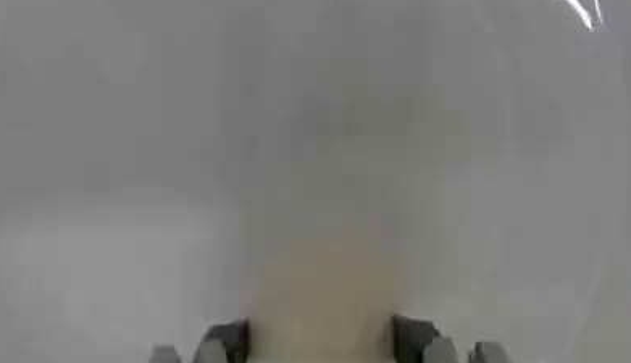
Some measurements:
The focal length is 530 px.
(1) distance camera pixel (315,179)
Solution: 21.1 centimetres
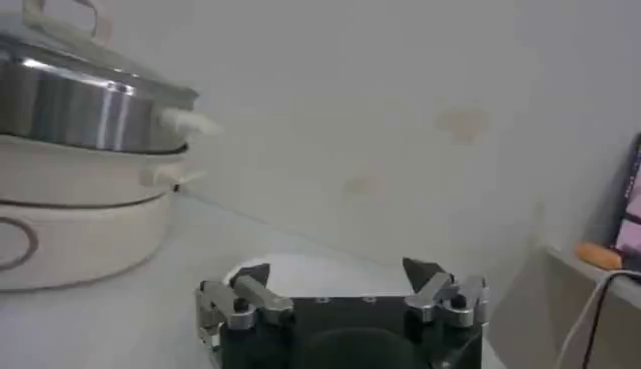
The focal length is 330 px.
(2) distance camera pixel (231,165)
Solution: 66.7 centimetres
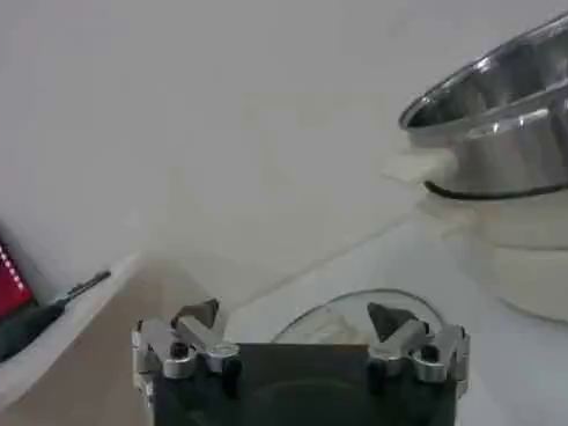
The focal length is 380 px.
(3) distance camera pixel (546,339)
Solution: 35.6 centimetres
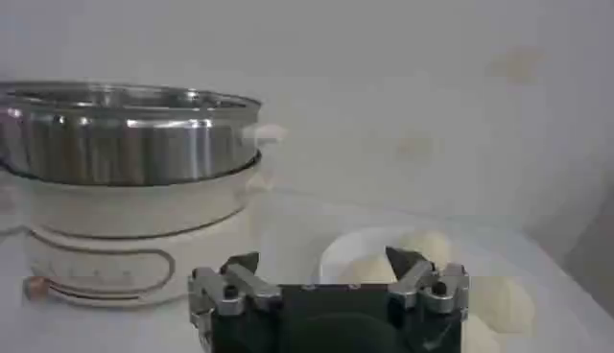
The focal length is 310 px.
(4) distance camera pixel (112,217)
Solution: 30.3 centimetres
